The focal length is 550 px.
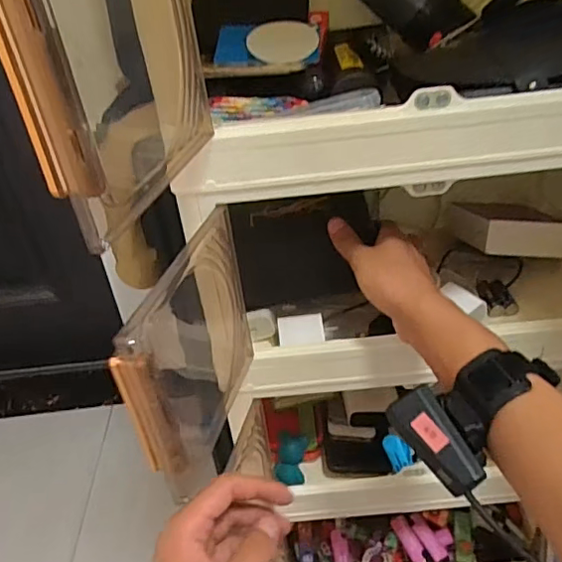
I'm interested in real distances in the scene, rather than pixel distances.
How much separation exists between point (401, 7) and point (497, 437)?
37.1 centimetres

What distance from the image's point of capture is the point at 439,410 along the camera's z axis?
0.363 metres

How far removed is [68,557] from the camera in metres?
1.025

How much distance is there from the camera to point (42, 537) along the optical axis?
1044 mm

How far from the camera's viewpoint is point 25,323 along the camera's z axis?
1.543 m

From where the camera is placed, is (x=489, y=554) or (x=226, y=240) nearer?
(x=226, y=240)

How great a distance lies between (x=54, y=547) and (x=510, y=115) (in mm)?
1072

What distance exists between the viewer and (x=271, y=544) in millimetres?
342

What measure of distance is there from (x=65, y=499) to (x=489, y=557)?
787 mm

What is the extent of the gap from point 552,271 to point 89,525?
94.4 centimetres

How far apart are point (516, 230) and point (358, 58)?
236 mm

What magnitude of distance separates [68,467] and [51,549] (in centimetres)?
15.2

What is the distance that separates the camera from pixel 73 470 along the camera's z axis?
3.660 feet

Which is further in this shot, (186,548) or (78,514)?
(78,514)

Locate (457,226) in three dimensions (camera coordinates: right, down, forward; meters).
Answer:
(0.201, -0.062, 0.630)

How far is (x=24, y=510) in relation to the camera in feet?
3.510

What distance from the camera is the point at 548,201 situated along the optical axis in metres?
0.614

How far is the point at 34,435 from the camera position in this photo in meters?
1.147

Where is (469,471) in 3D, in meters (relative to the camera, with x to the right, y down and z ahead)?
(0.117, 0.118, 0.343)

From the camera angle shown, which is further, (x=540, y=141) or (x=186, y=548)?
(x=540, y=141)

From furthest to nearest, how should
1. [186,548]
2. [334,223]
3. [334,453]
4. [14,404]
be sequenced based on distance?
[14,404]
[334,453]
[334,223]
[186,548]

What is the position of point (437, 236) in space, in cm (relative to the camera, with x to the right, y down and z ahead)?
(18.1, -5.1, 63.8)

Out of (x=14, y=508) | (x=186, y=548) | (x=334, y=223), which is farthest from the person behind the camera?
(x=14, y=508)
